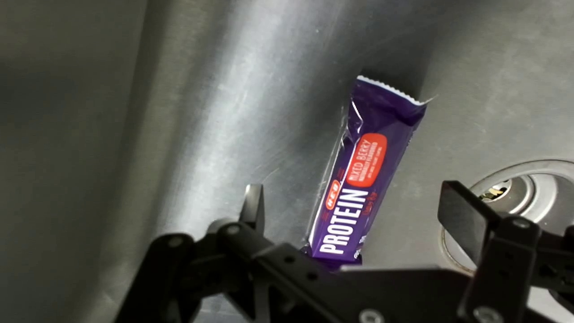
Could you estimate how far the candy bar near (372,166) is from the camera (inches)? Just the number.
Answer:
7.7
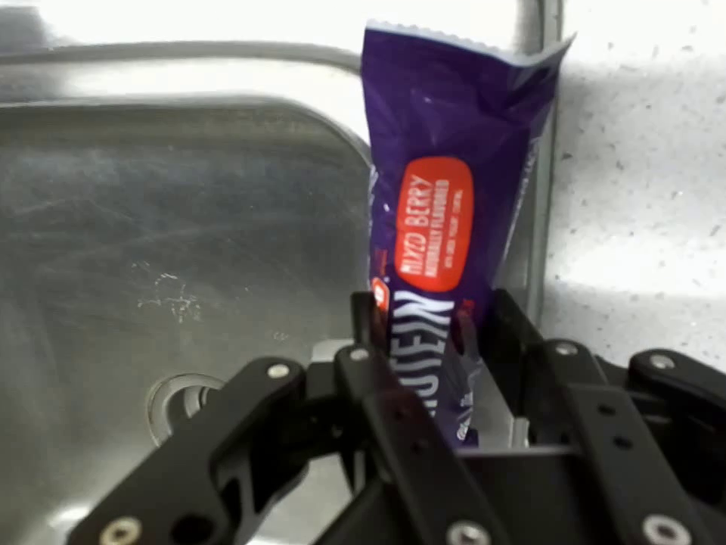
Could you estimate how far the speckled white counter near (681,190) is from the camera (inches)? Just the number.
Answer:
6.9
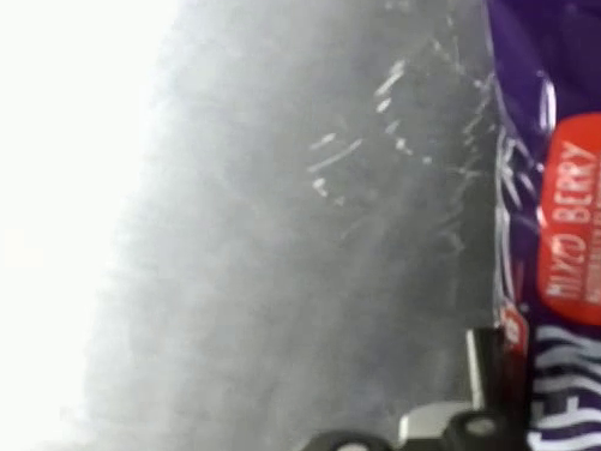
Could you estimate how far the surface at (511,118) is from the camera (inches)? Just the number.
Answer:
5.3
